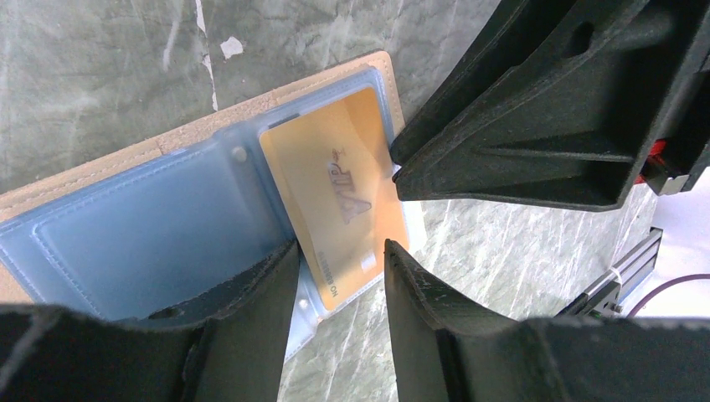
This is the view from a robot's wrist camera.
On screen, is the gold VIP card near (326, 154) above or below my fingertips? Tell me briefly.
The gold VIP card near (326, 154) appears above the fingertips in the photo.
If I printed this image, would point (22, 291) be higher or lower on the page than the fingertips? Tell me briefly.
In the image, point (22, 291) appears lower than the fingertips.
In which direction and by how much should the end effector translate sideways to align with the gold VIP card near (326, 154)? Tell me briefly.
0.5 cm to the left, roughly.
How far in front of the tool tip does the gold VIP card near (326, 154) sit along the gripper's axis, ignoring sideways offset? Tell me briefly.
About 2.5 cm along the axis.
